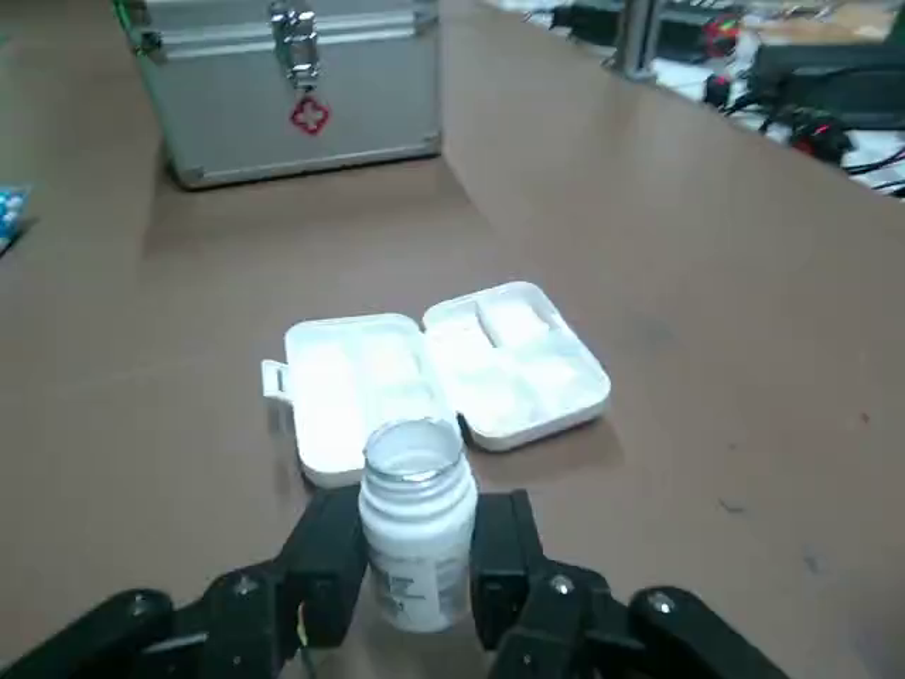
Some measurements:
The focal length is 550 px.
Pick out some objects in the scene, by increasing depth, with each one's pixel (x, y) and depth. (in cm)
1. white pill box: [502, 360]; 29.5 cm
2. blue blister pack: [13, 200]; 42.7 cm
3. silver metal case: [238, 89]; 44.9 cm

